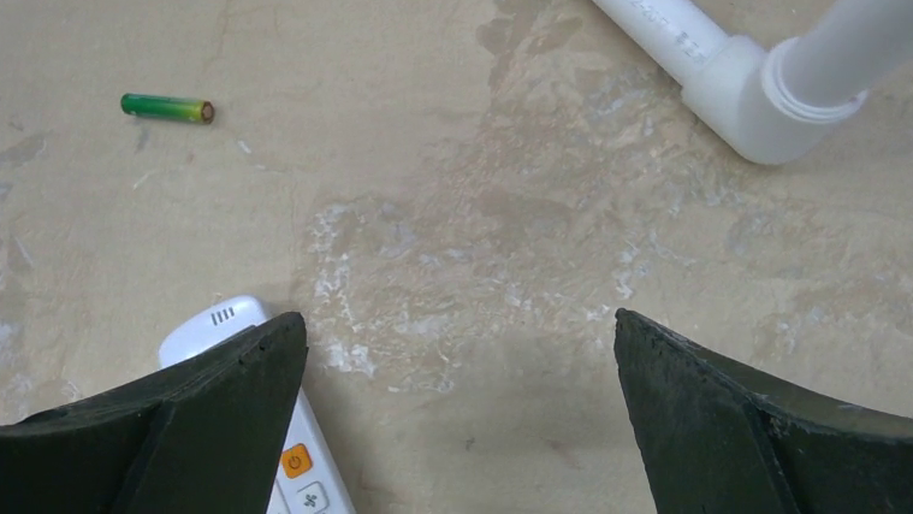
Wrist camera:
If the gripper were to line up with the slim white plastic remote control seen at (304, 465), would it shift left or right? left
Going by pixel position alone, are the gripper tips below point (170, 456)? no
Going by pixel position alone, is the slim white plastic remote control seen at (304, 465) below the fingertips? yes
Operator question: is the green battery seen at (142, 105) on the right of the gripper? no
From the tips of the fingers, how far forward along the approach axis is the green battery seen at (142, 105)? 13.1 centimetres
